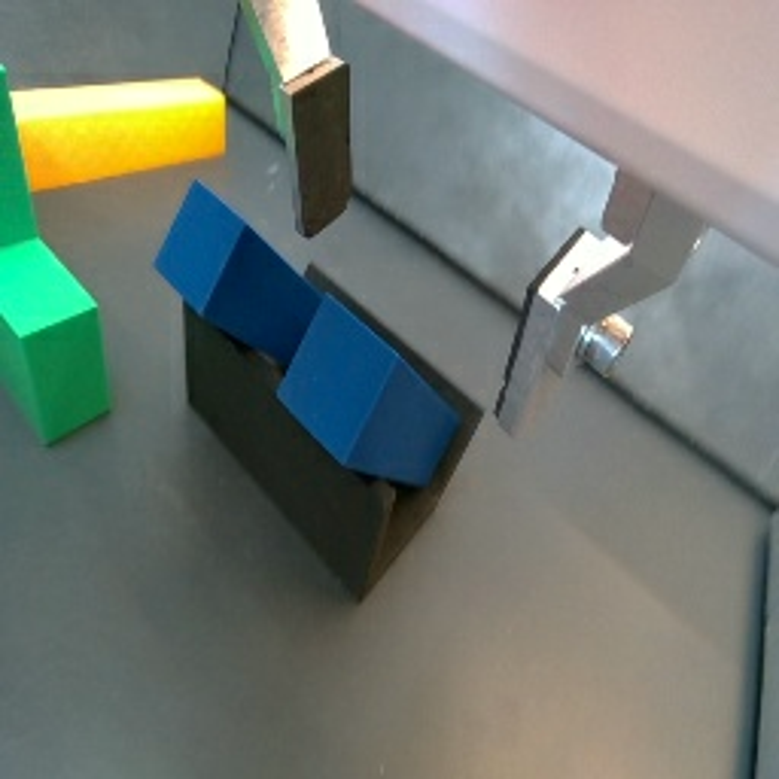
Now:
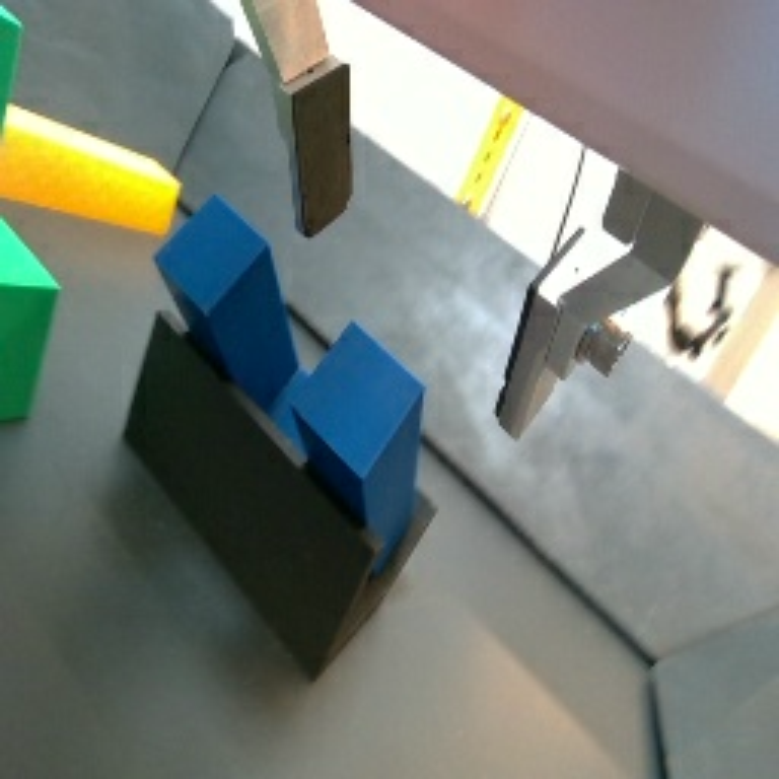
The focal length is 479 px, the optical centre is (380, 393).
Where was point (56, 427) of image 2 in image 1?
[132, 411]
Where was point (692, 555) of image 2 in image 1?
out of view
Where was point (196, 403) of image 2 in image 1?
[229, 373]
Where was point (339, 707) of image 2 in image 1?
[384, 623]
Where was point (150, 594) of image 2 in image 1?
[214, 550]
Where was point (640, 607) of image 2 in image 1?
[763, 448]
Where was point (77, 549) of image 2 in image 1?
[154, 523]
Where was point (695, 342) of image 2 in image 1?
out of view
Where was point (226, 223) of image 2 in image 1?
[209, 209]
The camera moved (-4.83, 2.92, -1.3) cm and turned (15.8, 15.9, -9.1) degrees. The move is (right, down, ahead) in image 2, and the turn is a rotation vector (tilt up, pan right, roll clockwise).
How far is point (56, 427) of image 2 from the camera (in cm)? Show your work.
Same point in image 1: (132, 411)
Lens distortion: small
Corrected for the turn = (132, 411) rotated by (-15.8, -15.9, 9.1) degrees = (-100, 504)
Shift in x = -100 − 56 = -156 px
Pixels from centre = -100 − 380 = -480 px
Depth = (focal length × move right − pixels from centre × move ahead) ÷ shift = (479 × (-4.83) − (-480) × (-1.3)) ÷ (-156) = (-2313.57 − 624) ÷ (-156) = -2937.57 ÷ (-156) = 18.8 cm
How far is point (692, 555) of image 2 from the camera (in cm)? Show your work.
Same point in image 1: out of view, so can't triangulate
Depth ≈ 36.3 cm
